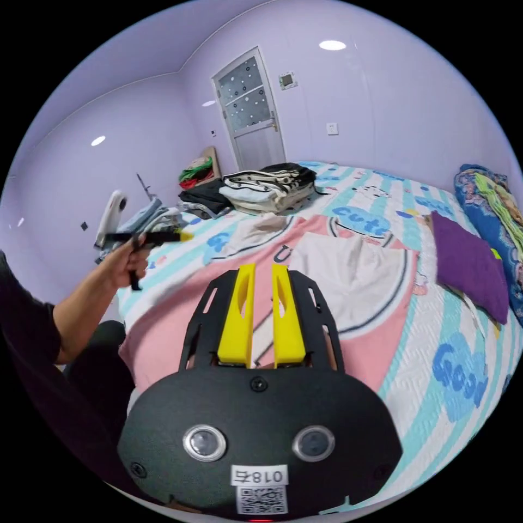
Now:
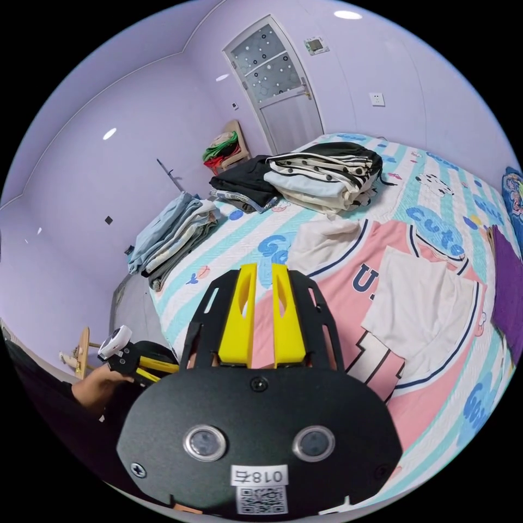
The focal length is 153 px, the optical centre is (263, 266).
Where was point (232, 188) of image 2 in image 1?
[195, 200]
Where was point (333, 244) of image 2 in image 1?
[262, 234]
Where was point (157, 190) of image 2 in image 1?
[133, 204]
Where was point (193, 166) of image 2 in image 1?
[170, 187]
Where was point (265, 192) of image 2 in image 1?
[219, 202]
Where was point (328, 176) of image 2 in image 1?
[265, 187]
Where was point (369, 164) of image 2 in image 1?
[295, 175]
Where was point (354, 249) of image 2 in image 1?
[278, 235]
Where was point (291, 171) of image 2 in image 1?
[239, 185]
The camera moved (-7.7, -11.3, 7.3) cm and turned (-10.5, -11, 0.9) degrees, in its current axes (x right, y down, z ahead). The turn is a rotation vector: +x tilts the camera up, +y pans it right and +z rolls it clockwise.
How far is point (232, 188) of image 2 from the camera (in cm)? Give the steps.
Same point in image 1: (195, 200)
Lens distortion: too large to triangulate
Depth ≈ 50.7 cm
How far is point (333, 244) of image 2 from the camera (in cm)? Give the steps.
Same point in image 1: (262, 234)
Lens distortion: small
Without the rotation = (262, 234) rotated by (10.5, 11, -0.9) degrees = (292, 202)
Parallax in y = 202 - 244 = -42 px
Pixels from centre = 202 - 266 = -64 px
Depth = (focal length · move down - pixels from centre · move ahead) / parallax = (153 · (-11.3) - (-64) · 7.3) / (-42) = (-1728.9 - (-467.2)) / (-42) = -1261.7 / (-42) = 30.0 cm
